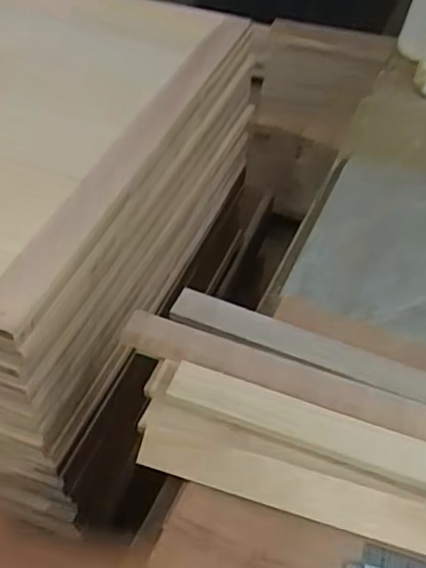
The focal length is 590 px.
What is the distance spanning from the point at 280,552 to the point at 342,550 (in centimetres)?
3.3

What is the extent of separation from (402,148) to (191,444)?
40.8 cm

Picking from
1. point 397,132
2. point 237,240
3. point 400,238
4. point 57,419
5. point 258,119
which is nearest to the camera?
point 57,419

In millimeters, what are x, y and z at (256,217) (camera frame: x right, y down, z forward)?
(67, -101, 921)

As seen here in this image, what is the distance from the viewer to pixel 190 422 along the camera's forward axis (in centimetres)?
34.0

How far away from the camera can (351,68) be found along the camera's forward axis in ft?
4.21

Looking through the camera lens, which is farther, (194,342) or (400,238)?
(400,238)

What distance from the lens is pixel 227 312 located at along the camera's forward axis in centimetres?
41.0

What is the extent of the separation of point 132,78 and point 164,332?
0.28m

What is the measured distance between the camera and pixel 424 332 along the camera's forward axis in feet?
1.39

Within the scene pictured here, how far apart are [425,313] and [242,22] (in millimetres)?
376

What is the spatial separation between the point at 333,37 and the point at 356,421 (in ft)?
3.61

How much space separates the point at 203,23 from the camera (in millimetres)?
662

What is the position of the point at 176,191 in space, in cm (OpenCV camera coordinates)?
(-3.3, -8.3, 54.7)

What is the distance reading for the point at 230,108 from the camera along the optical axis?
63.2 centimetres

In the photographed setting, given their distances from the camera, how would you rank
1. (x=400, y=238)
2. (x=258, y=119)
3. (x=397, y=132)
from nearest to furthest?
1. (x=400, y=238)
2. (x=397, y=132)
3. (x=258, y=119)

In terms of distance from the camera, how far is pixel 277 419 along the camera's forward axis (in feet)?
1.11

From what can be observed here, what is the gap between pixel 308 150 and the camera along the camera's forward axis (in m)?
1.37

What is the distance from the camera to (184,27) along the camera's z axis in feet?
2.19

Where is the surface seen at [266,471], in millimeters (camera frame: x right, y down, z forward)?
(30, 105, 326)

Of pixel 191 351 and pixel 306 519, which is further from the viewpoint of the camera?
pixel 191 351

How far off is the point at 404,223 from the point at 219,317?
204 mm

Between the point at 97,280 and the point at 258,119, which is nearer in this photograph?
the point at 97,280
